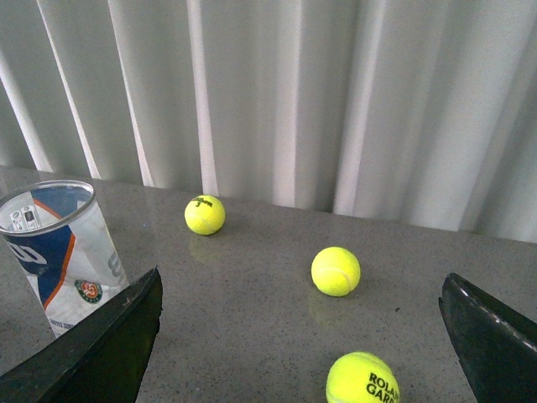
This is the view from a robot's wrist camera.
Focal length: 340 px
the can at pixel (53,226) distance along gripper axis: 0.14 meters
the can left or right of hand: left
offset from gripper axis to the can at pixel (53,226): left 0.18 meters; down 0.07 meters
